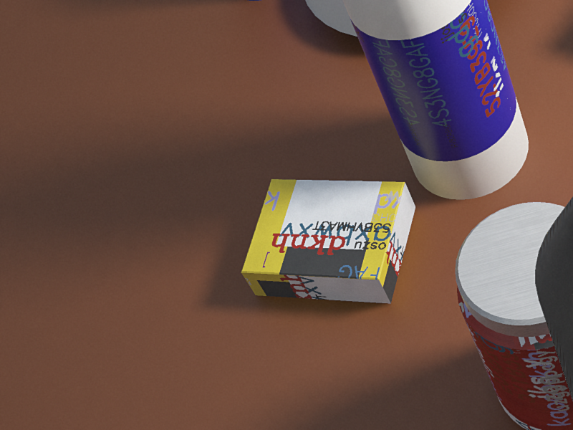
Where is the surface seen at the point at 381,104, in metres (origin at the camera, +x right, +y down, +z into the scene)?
(0.065, -0.075, 0.923)

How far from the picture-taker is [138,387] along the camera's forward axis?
2.790 ft

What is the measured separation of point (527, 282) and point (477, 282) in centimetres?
2.5

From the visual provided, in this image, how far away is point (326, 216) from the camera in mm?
844

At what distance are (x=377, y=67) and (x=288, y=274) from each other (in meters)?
0.141

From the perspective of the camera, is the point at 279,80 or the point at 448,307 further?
the point at 279,80

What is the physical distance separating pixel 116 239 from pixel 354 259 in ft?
0.636

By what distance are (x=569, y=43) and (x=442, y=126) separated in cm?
15.4

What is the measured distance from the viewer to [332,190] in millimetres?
855

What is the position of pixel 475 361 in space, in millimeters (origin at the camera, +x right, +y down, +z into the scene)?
(109, 85, 783)

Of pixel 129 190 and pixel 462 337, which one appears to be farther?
pixel 129 190

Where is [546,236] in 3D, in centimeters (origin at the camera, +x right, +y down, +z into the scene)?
(10.1, 0.9, 52.7)

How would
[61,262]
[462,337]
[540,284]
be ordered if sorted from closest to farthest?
1. [540,284]
2. [462,337]
3. [61,262]

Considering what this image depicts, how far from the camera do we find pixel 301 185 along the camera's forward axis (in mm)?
866

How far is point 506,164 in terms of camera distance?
83.9cm

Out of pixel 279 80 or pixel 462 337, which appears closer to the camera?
pixel 462 337

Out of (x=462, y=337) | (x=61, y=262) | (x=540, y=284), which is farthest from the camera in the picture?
(x=61, y=262)

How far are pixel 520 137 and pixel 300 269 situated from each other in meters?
0.160

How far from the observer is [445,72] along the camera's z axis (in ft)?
2.498

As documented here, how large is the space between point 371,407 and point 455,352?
0.059m

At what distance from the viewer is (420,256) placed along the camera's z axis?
838 millimetres

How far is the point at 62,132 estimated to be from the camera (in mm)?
1011

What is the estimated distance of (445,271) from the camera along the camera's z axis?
2.711 ft
